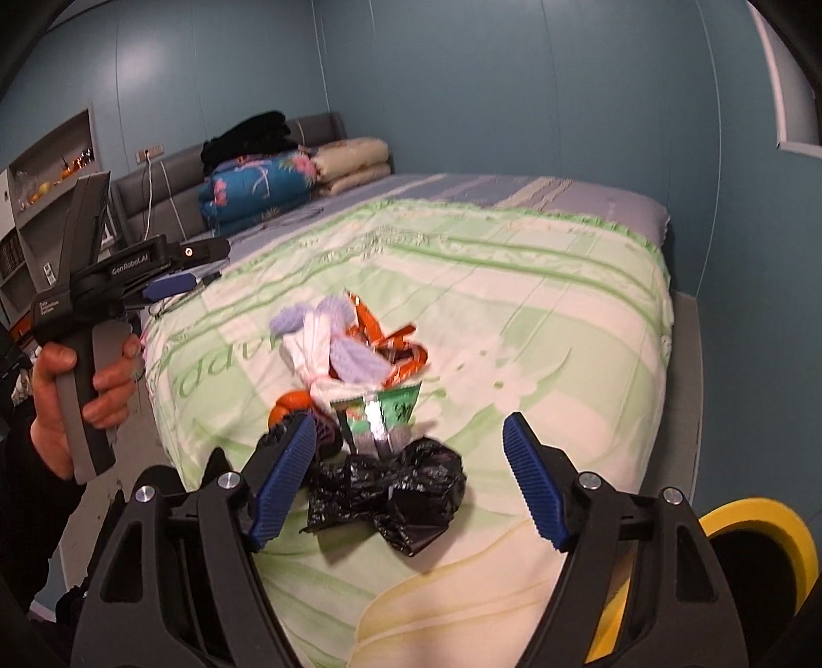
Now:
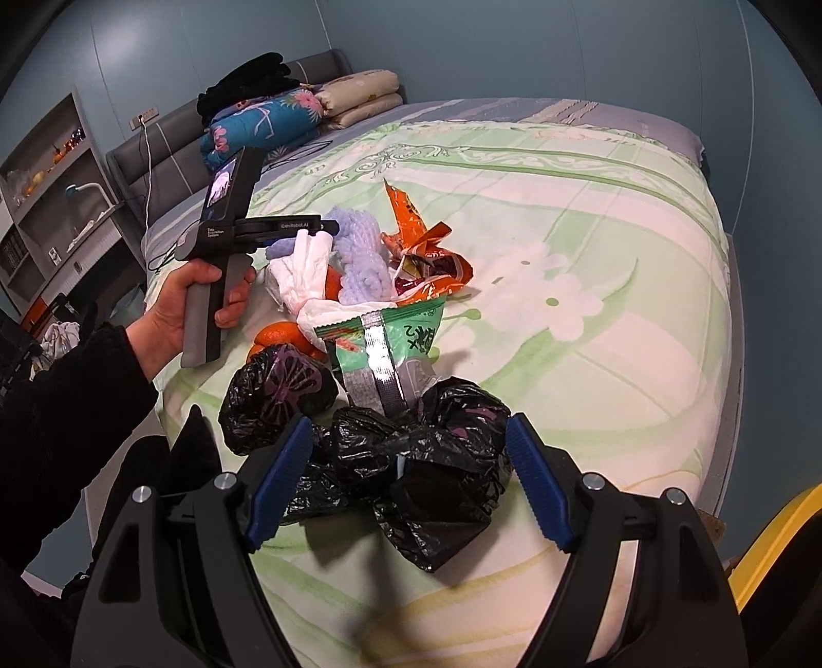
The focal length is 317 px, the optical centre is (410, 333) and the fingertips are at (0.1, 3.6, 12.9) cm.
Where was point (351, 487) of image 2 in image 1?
[358, 505]
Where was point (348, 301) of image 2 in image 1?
[347, 378]
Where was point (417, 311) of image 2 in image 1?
[402, 392]
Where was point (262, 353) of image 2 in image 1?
[285, 414]
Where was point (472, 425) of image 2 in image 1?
[437, 465]
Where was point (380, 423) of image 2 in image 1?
[377, 465]
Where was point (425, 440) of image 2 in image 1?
[407, 476]
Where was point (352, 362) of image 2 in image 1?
[358, 426]
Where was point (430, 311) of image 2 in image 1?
[410, 392]
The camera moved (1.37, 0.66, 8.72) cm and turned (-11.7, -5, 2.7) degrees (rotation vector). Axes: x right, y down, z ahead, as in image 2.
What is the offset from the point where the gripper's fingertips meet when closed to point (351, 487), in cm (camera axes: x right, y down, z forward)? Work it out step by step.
In image 1: (358, 505)
Lens distortion: too large to triangulate
Depth by eye ≈ 12.6 cm
Right of the camera ≈ -2.6 cm
Down from the camera ≈ 6.8 cm
Offset = (right, down, depth) - fingertips = (-2.6, 6.8, 12.6) - (0.1, 3.6, 12.9) = (-2.7, 3.2, -0.3) cm
Between the fingers? no
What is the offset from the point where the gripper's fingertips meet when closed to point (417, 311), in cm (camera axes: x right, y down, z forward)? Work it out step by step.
In image 1: (402, 392)
Lens distortion: small
With the camera's turn undone = (402, 392) rotated by (11.7, 5, -2.7) degrees = (431, 326)
Shift in y = 326 - 311 = 15 px
Pixels from centre = 326 - 333 = -7 px
Depth = (focal length · move down - pixels from centre · move ahead) / shift = (317 · 0.66 - (-7) · 8.72) / 15 = (209.22 - (-61.04)) / 15 = 270.26 / 15 = 18.0 cm
Right of the camera = (x - centre x) · depth / focal length = (417 - 410) · 18.0 / 317 = 0.4 cm
Down from the camera = (y - centre y) · depth / focal length = (311 - 333) · 18.0 / 317 = -1.2 cm
Offset = (right, down, depth) - fingertips = (0.4, -1.2, 18.0) - (0.1, 3.6, 12.9) = (0.3, -4.8, 5.1) cm
Between the fingers? no
